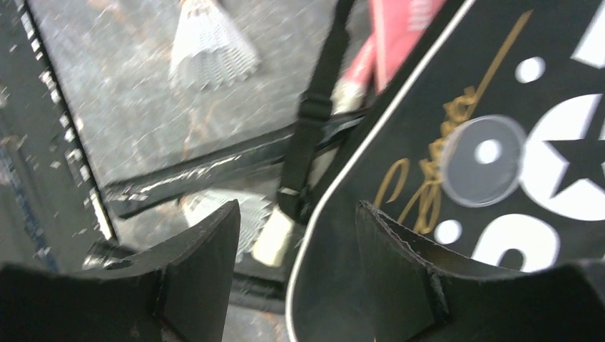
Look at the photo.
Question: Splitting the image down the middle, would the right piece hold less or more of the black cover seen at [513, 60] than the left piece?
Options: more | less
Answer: more

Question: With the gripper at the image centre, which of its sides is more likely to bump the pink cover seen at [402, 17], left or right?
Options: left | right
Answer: right

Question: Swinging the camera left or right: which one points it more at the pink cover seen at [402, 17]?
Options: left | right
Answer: right

